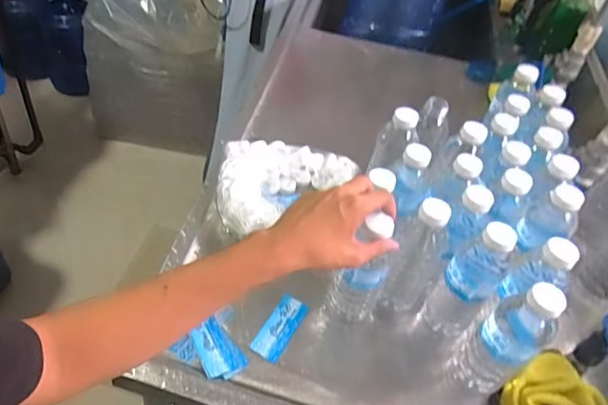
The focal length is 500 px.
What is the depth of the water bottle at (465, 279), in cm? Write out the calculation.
Opposite edges: (504, 223), (437, 338)
Physical span ≈ 15.5 cm
Span in the image = √((504 − 437)² + (338 − 223)²) = 133 px
Distance from the camera = focal length × physical span ÷ span in the image = 500 × 15.5 ÷ 133 = 58.3 cm
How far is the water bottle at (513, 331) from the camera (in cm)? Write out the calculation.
Opposite edges: (450, 388), (562, 291)
Physical span ≈ 15.8 cm
Span in the image = √((562 − 450)² + (388 − 291)²) = 148 px
Distance from the camera = focal length × physical span ÷ span in the image = 500 × 15.8 ÷ 148 = 53.4 cm
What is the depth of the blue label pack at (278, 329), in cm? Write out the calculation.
Opposite edges: (298, 299), (260, 356)
Physical span ≈ 8.5 cm
Span in the image = √((298 − 260)² + (356 − 299)²) = 69 px
Distance from the camera = focal length × physical span ÷ span in the image = 500 × 8.5 ÷ 69 = 61.6 cm
